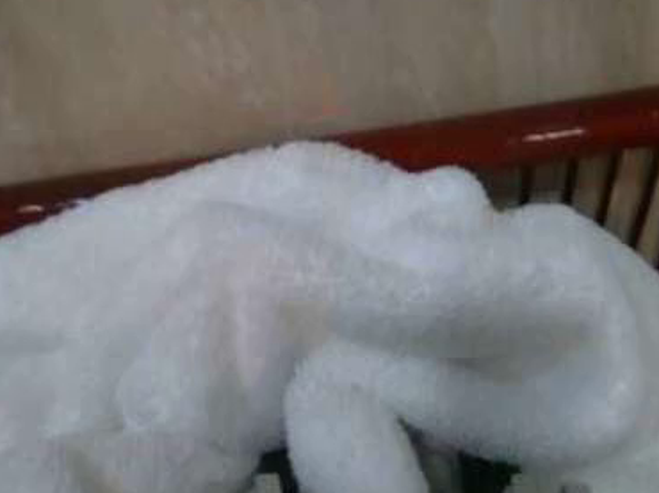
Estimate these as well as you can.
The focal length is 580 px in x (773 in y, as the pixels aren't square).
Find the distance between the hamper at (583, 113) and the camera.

roughly 201 mm

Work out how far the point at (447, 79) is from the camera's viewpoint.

roughly 202 mm

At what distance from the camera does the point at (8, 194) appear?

roughly 225 mm

